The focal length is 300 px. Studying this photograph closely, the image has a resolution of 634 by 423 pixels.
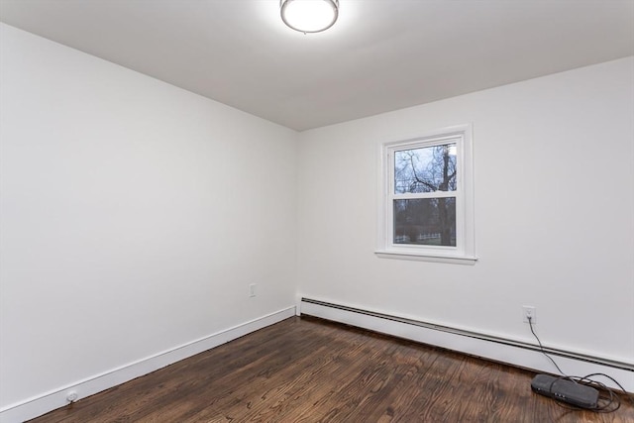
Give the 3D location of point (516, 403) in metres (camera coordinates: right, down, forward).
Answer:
(1.32, 1.27, 1.98)

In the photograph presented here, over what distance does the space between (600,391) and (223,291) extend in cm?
311

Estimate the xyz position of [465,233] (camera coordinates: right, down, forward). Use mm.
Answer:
(1380, 203, 2789)

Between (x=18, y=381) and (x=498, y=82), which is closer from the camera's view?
(x=18, y=381)

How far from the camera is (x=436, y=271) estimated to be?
9.53ft

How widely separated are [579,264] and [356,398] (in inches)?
76.7

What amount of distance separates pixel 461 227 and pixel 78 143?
315 centimetres

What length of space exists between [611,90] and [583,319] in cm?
170

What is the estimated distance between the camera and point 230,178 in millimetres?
3107

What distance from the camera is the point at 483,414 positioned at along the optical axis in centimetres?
188

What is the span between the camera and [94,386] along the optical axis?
6.86 feet

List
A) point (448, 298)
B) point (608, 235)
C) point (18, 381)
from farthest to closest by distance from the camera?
1. point (448, 298)
2. point (608, 235)
3. point (18, 381)

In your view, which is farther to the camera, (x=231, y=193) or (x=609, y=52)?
(x=231, y=193)

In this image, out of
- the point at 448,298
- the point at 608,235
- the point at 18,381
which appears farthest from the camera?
the point at 448,298

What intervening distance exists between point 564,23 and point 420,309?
246cm

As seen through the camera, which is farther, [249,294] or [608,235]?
[249,294]

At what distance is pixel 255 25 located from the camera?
5.86ft

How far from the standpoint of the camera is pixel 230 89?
2689 millimetres

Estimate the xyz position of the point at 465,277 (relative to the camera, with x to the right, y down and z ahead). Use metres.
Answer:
(1.36, 0.61, 2.75)

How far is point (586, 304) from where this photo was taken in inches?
88.6

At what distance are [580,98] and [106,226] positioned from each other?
3.68 meters

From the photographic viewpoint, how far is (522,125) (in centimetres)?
251

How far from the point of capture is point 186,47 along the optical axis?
79.7 inches
